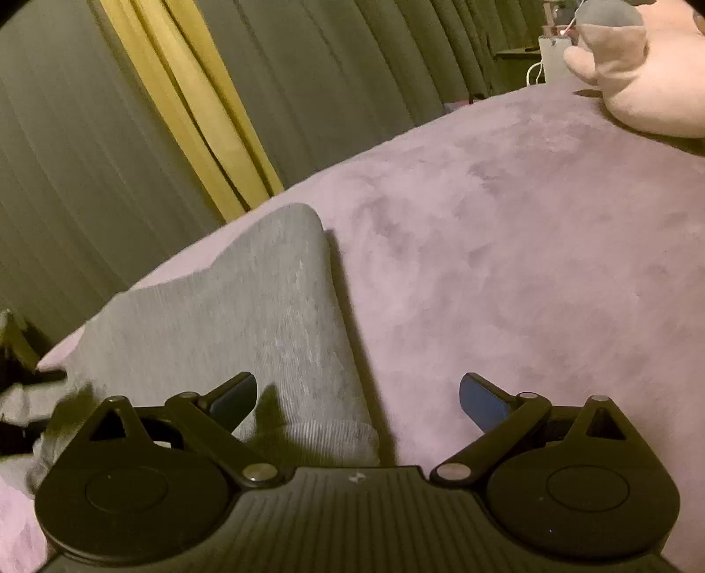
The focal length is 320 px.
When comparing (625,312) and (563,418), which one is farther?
(625,312)

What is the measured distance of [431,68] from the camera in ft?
3.540

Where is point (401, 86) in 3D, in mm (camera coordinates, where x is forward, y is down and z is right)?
(1084, -839, 179)

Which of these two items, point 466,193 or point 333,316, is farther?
point 466,193

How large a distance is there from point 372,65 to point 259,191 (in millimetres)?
648

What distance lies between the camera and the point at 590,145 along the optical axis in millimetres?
251

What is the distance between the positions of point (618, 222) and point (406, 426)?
0.201 meters

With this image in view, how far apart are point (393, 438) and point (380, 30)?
4.364 feet

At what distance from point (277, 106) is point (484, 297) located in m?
1.137

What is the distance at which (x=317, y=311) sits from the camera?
0.677 feet

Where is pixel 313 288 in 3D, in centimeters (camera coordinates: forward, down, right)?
(22.0, -0.8, -2.9)

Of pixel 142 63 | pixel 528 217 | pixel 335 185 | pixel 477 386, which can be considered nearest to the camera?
pixel 477 386

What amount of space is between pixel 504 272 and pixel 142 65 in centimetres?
119.0

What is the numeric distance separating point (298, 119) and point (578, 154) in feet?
3.484

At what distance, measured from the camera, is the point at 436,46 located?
3.334 ft

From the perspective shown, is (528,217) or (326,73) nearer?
(528,217)

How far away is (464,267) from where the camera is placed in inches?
8.47

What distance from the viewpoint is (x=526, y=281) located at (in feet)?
0.590

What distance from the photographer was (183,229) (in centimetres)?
115.3

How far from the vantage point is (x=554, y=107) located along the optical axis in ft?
1.150

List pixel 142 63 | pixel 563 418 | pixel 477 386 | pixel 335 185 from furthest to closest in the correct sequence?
pixel 142 63
pixel 335 185
pixel 477 386
pixel 563 418

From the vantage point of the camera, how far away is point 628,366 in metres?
0.118

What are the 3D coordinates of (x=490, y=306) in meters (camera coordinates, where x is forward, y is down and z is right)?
(0.182, 0.004, 0.079)
